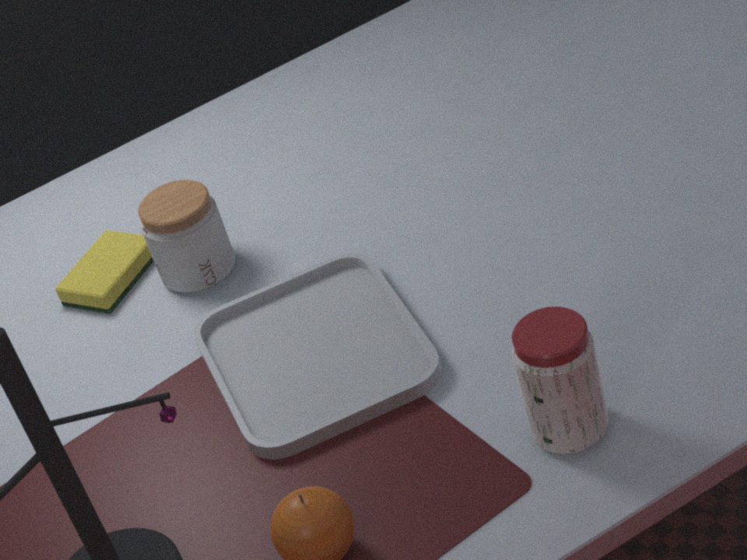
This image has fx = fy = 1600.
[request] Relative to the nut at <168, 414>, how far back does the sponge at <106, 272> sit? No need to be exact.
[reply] Estimated 0.5m.
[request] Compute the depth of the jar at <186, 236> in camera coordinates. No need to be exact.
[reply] Depth: 1.7m.
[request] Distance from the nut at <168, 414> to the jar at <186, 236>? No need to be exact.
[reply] About 0.4m, straight-line.
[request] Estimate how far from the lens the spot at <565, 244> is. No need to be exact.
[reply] About 1.7m from the camera.
